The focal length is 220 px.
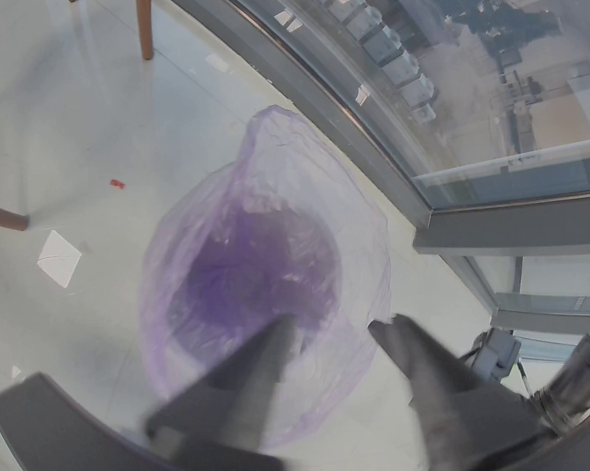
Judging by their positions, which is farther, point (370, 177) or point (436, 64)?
point (370, 177)

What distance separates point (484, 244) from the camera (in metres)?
0.506

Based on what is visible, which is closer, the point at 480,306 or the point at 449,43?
the point at 449,43

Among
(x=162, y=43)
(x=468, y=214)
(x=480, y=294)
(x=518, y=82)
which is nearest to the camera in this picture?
(x=518, y=82)

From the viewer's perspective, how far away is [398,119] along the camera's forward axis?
0.486 meters

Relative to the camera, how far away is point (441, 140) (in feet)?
1.531

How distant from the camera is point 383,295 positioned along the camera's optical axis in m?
0.670

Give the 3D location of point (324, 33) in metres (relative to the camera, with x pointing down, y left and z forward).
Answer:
(-0.456, -0.047, 0.374)

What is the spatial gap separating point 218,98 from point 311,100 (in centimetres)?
22.6

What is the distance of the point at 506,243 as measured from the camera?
1.457 feet

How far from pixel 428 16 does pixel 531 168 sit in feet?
1.529

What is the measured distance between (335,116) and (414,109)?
0.685 ft

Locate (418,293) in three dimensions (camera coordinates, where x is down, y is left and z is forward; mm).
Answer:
(241, -475, 773)

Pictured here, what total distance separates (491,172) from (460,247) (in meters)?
0.256

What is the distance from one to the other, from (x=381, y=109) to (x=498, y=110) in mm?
293

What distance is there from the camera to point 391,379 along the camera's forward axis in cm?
70.4

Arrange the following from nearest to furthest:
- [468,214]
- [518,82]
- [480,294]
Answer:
[518,82], [468,214], [480,294]

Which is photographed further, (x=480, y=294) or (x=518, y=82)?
(x=480, y=294)

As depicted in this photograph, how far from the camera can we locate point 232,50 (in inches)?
17.06

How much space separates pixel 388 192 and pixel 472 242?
31.6 centimetres

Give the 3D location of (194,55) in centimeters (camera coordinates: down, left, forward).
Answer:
(-40.4, 25.5, 39.6)

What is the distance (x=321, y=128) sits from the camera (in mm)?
541

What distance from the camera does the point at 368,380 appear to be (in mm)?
646
